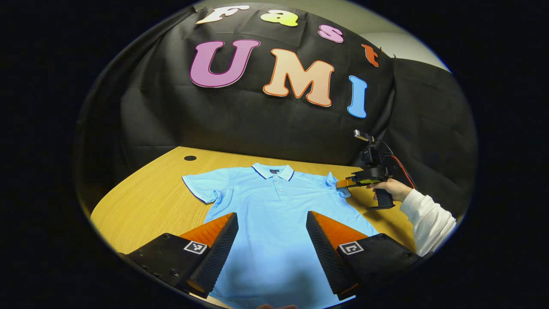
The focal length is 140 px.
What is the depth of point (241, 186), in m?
0.37
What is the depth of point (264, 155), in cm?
64.3
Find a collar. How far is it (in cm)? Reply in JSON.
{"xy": [262, 168], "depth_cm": 49.5}
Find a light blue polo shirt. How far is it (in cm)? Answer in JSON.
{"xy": [267, 188], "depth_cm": 38.2}
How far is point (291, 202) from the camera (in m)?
0.32
